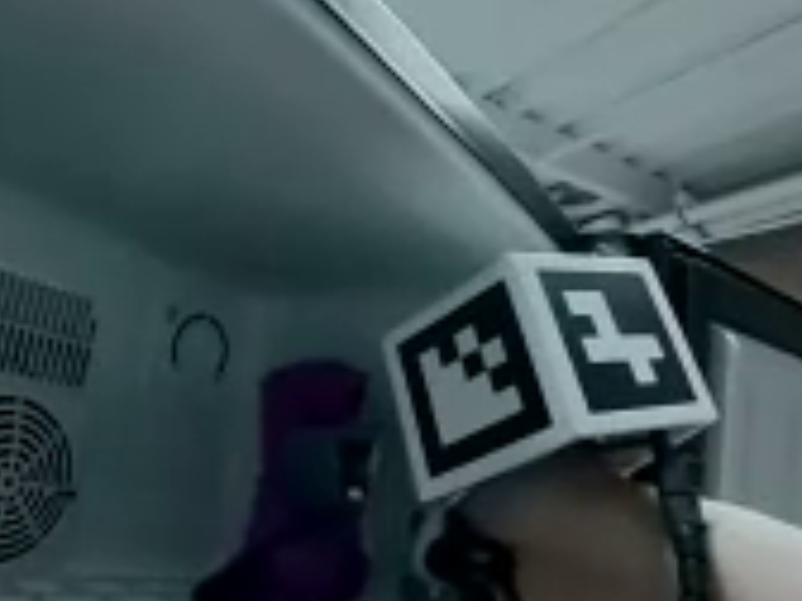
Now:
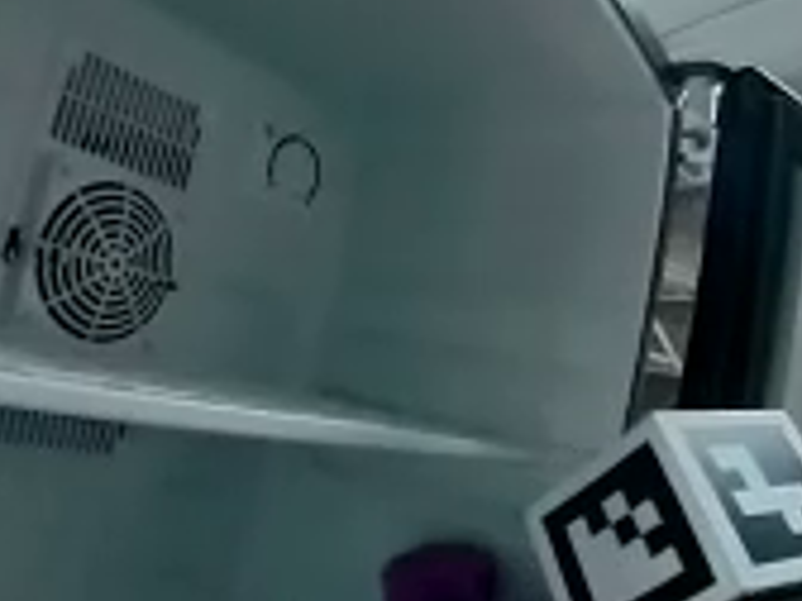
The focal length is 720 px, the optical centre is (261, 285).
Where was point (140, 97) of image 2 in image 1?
[30, 299]
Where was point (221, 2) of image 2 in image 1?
[104, 198]
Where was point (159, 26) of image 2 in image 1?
[43, 219]
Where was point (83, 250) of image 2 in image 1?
out of view
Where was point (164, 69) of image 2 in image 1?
[51, 263]
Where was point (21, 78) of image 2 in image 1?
out of view
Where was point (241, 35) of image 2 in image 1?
[129, 225]
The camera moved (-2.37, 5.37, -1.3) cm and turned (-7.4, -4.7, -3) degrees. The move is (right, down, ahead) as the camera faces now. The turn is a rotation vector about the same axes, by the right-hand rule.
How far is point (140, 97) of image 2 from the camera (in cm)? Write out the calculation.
In image 1: (30, 299)
Lens distortion: small
Without the rotation = (30, 299) rotated by (7.4, 4.7, 3) degrees = (94, 196)
Disparity in y = 196 - 97 = 99 px
Pixels from centre = 196 - 285 = -89 px
Depth = (focal length * move down - pixels from centre * move ahead) / disparity = (720 * 5.37 - (-89) * (-1.3)) / 99 = (3866.4 - 115.7) / 99 = 3750.7 / 99 = 37.9 cm
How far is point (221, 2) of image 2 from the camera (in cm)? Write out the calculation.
In image 1: (104, 198)
Lens distortion: too large to triangulate
Depth ≈ 34.5 cm
